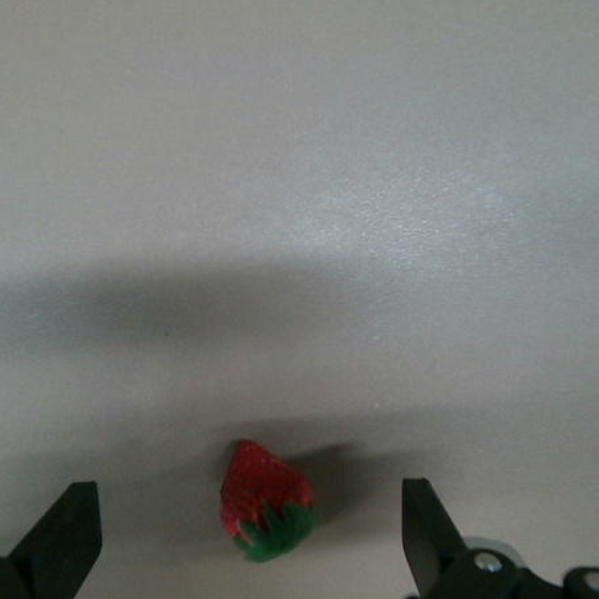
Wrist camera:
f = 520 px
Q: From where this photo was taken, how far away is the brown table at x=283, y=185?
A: That's 18.3cm.
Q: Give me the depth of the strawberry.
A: The strawberry sits about 16.7cm away.
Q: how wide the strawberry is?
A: About 3.3cm.
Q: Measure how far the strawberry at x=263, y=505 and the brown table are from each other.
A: Roughly 10.9cm.
